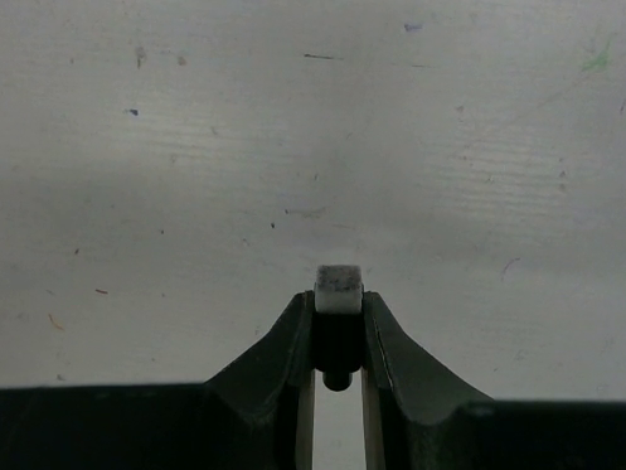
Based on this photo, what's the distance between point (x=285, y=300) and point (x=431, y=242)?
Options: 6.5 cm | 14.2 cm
6.5 cm
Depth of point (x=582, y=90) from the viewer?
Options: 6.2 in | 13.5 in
6.2 in
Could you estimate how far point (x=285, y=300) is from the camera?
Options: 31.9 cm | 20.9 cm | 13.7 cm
20.9 cm
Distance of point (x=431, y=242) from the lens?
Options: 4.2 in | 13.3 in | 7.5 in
7.5 in
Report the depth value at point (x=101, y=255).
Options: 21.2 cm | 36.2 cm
21.2 cm
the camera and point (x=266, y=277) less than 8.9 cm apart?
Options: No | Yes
No
